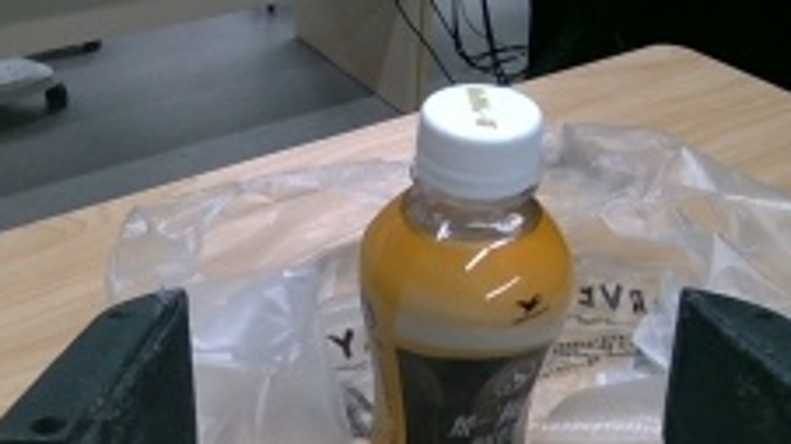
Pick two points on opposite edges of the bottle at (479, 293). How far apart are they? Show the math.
Actual size: about 5.5 cm
Opposite edges: (362, 293), (572, 293)
Size in the image = 572 - 362 = 210 px
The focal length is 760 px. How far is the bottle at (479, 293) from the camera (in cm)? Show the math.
Distance from the camera = focal length * actual size / size in the image = 760 * 5.5 / 210 = 19.9 cm
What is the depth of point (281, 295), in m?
0.291
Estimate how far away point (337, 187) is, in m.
0.313
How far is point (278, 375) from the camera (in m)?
0.232
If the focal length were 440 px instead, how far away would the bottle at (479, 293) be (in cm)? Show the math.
Distance from the camera = focal length * actual size / size in the image = 440 * 5.5 / 210 = 11.5 cm
